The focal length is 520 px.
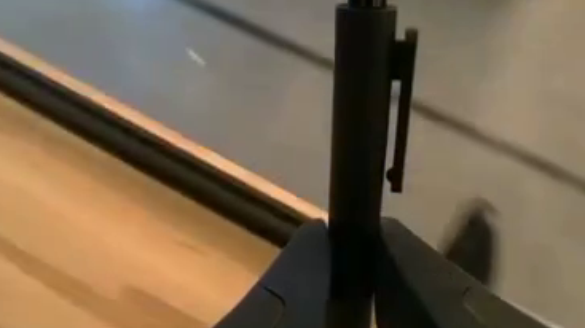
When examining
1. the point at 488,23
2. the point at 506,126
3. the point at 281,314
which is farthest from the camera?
the point at 488,23

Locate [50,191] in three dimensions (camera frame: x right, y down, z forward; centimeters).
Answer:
(-15.6, 1.8, 33.6)

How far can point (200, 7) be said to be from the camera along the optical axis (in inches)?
80.19

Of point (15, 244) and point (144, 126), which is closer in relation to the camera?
point (15, 244)

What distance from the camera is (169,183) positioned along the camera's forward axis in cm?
35.7

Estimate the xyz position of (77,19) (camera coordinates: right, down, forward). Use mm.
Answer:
(-767, -516, 1844)

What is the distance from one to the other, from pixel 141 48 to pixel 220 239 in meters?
1.61

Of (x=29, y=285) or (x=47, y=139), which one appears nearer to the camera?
(x=29, y=285)

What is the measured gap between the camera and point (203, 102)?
167.5cm

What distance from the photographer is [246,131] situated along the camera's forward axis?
5.304 ft

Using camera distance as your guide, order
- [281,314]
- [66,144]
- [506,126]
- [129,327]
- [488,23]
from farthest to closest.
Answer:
[488,23] → [506,126] → [66,144] → [129,327] → [281,314]

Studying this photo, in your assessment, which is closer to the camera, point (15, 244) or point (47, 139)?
point (15, 244)

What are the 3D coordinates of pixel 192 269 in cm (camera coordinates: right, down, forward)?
(-6.1, 6.4, 31.7)

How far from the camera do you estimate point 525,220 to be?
5.160 ft

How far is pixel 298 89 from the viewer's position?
1803 mm

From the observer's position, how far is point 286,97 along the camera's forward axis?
5.768 ft

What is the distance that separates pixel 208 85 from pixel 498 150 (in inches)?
40.07

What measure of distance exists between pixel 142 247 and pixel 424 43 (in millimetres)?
1997

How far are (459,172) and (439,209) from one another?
0.632 ft

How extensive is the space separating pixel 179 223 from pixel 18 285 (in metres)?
0.10

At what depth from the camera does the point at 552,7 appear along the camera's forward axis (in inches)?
100.43

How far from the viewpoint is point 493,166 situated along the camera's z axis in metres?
1.71

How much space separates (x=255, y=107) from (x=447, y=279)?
164.1 centimetres
